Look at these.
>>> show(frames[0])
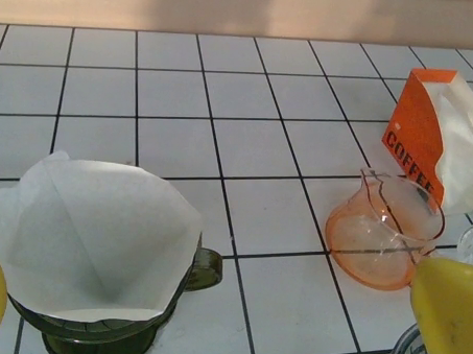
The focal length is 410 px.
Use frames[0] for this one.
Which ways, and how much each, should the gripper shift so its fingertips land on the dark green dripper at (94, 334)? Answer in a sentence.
In the tool frame, the dark green dripper at (94, 334) is offset from the fingertips by 5.3 cm left, 10.3 cm down and 6.3 cm forward.

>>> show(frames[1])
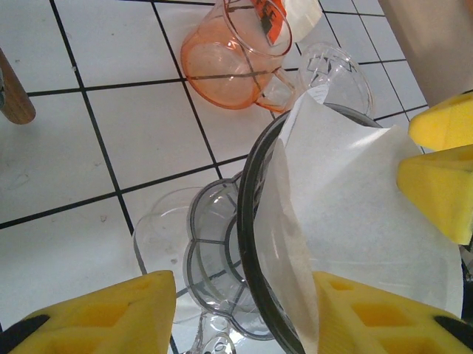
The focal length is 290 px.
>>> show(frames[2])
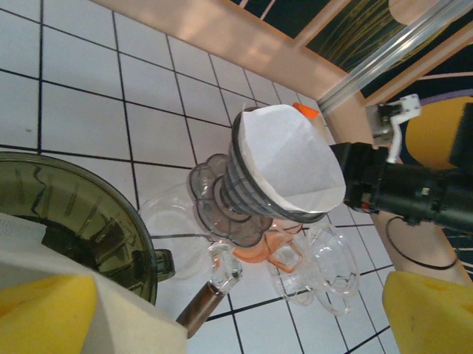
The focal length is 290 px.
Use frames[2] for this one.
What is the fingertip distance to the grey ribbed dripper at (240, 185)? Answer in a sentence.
The grey ribbed dripper at (240, 185) lies roughly 12.4 cm from the fingertips.

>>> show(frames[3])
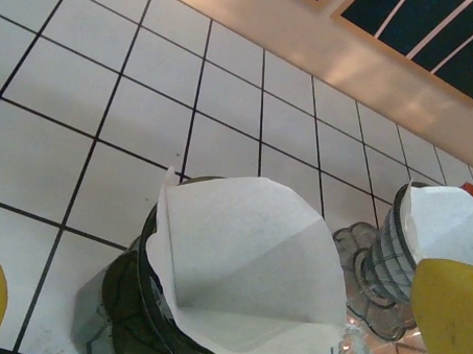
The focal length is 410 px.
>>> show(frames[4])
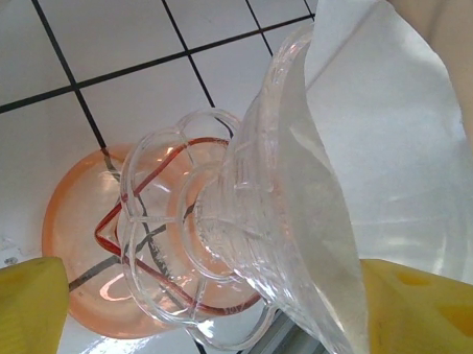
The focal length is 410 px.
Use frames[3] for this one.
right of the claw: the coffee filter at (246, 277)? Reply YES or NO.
YES

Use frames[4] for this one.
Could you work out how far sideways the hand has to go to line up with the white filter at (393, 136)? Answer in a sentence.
Measured sideways from the fingers, the position of the white filter at (393, 136) is 6.7 cm right.

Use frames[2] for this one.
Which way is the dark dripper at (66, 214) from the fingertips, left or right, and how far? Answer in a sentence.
The left-right offset of the dark dripper at (66, 214) with respect to the end effector is 8.7 cm left.

